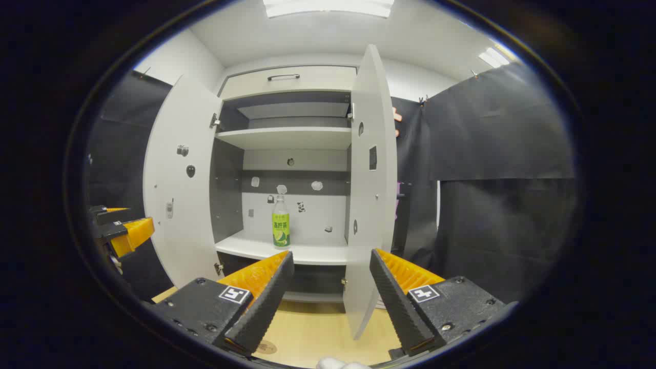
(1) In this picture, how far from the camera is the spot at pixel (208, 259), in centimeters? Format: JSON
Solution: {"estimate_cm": 38.6}
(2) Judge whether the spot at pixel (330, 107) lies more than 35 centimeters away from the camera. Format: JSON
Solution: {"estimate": true}
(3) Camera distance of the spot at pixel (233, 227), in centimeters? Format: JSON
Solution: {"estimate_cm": 60.3}
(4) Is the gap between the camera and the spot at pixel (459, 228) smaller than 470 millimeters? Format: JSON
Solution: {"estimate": false}
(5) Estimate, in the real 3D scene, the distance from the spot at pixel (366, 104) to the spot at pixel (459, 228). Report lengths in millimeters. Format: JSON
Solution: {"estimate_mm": 928}
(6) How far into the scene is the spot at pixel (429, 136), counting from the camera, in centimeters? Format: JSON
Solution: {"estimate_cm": 97.5}
